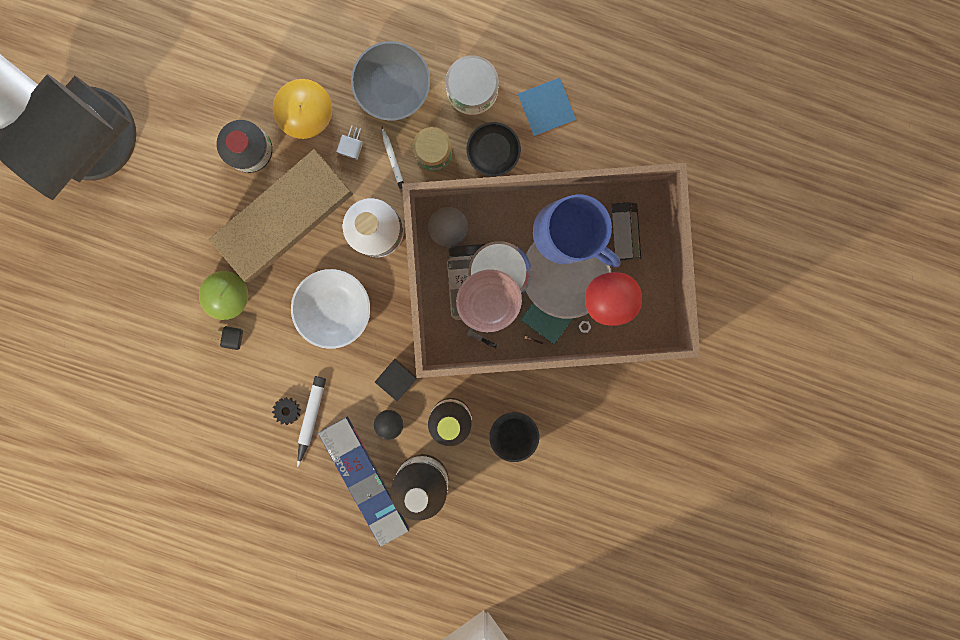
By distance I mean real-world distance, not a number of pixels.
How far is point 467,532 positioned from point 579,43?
72.3 cm

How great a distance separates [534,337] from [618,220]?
21.5cm

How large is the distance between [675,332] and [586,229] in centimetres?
23.4

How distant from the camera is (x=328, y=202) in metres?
2.901

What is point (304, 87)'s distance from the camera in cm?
291.2

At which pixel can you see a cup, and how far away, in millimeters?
(514, 437), 2983 millimeters

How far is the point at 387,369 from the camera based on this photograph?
2.943 m

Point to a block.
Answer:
[396,380]

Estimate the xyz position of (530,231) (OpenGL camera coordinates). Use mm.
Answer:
(73, 127, -2981)

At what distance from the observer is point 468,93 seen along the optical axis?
9.422 feet

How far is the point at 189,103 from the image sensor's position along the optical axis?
298.1cm

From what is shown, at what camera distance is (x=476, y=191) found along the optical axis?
2932 millimetres

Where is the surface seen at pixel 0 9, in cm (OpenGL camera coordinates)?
(-69.0, 44.7, -298.0)

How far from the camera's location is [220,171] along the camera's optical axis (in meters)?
2.983

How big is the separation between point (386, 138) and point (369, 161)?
0.042 metres

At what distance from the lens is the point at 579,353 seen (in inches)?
117.43
